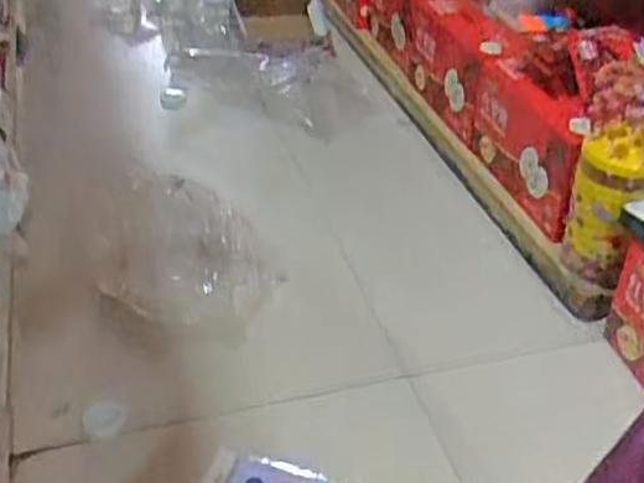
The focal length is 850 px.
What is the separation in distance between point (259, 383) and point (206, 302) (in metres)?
0.197

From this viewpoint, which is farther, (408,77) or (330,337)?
(408,77)

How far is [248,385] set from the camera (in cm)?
152.9

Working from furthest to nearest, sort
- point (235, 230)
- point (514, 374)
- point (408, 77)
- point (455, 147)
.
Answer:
point (408, 77), point (455, 147), point (235, 230), point (514, 374)

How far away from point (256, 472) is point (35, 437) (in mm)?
304

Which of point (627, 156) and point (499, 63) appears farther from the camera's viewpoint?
point (499, 63)

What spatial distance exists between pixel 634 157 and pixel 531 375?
15.30 inches

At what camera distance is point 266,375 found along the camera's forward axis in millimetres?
1540

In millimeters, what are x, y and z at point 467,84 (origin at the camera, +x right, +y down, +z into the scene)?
(273, -294, 1580)

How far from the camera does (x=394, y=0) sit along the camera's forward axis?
2.051 meters

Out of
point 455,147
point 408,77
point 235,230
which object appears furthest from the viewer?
point 408,77

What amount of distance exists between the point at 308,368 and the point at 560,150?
0.610 metres

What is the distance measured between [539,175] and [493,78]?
185mm

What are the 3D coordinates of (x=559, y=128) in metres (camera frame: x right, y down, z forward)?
(0.388, -0.185, 1.375)

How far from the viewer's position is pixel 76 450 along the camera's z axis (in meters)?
1.181

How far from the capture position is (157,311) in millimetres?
1401

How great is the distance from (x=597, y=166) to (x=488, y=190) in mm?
370

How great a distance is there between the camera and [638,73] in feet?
4.186

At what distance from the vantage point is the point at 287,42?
2342 mm

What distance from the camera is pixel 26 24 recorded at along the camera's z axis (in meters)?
2.195

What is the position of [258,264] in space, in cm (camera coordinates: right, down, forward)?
(-11.7, 4.2, 155.1)

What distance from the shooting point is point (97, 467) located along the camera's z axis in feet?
3.886

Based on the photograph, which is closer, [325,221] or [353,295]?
[353,295]
